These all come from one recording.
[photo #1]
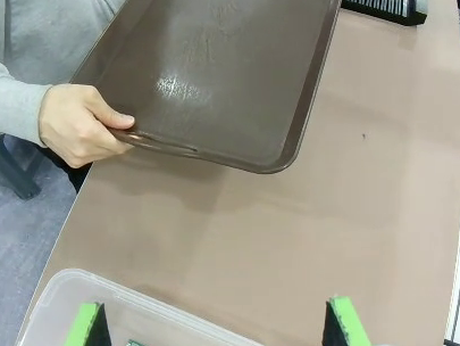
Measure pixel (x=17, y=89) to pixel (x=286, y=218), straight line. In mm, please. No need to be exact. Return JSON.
{"estimate_mm": 401}

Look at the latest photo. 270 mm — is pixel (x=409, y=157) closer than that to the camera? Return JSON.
{"estimate": false}

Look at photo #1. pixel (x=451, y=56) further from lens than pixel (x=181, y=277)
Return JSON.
{"estimate": true}

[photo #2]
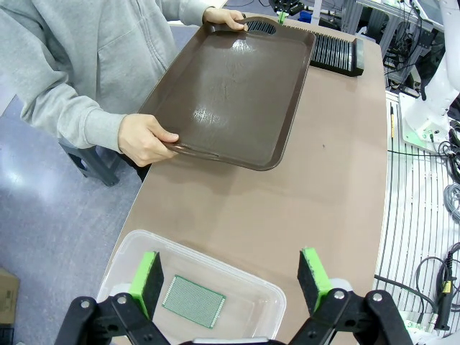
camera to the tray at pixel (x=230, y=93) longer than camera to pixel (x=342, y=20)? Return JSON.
{"estimate": false}

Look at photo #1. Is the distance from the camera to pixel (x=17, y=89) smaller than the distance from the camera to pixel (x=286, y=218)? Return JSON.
{"estimate": true}

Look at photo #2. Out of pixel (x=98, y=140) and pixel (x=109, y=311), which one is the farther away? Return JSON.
{"estimate": "pixel (x=98, y=140)"}

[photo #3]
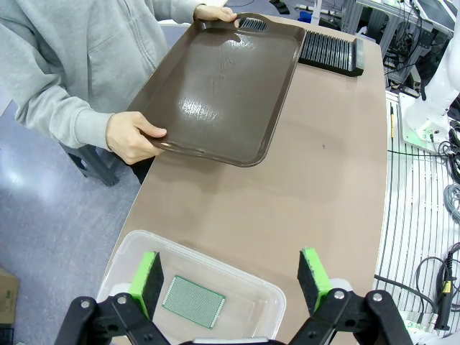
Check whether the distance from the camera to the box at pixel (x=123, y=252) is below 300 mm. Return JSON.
{"estimate": false}

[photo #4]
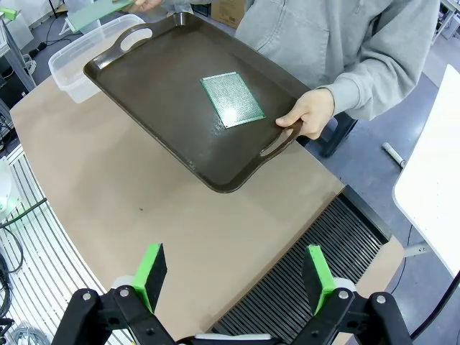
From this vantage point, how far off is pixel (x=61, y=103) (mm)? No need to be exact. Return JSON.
{"estimate_mm": 659}

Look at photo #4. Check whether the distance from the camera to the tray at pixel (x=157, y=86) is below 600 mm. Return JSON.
{"estimate": true}

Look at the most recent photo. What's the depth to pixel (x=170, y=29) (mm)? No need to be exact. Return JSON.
{"estimate_mm": 535}

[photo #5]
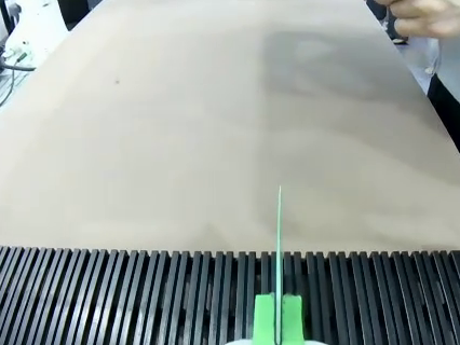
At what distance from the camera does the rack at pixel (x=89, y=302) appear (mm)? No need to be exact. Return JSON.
{"estimate_mm": 250}

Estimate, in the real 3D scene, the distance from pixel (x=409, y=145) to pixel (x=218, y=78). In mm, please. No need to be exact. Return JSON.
{"estimate_mm": 257}

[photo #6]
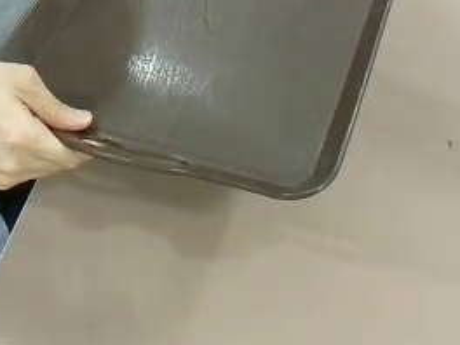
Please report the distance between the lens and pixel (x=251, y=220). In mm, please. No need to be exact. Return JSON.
{"estimate_mm": 613}

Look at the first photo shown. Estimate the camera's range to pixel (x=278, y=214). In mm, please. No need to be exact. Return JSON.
{"estimate_mm": 594}

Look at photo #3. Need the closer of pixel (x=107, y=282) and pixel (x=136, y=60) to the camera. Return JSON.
{"estimate": "pixel (x=107, y=282)"}

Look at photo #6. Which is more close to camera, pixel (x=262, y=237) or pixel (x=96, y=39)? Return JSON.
{"estimate": "pixel (x=96, y=39)"}

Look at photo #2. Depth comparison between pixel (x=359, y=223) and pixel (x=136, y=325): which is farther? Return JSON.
{"estimate": "pixel (x=359, y=223)"}

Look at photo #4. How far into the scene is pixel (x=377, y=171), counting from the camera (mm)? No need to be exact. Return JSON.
{"estimate_mm": 1667}

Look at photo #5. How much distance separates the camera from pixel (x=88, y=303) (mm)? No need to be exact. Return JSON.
{"estimate_mm": 249}

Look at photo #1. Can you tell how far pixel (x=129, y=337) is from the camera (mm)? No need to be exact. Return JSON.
{"estimate_mm": 520}

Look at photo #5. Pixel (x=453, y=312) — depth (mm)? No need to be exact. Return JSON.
{"estimate_mm": 216}

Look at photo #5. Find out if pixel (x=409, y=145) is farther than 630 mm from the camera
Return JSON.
{"estimate": false}

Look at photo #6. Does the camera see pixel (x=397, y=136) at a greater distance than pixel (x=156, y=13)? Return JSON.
{"estimate": true}

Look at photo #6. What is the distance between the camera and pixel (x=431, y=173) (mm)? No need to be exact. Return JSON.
{"estimate_mm": 629}

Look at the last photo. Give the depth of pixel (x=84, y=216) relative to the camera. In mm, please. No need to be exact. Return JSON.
{"estimate_mm": 623}

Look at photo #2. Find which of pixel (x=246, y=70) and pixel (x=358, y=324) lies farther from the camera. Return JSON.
{"estimate": "pixel (x=246, y=70)"}

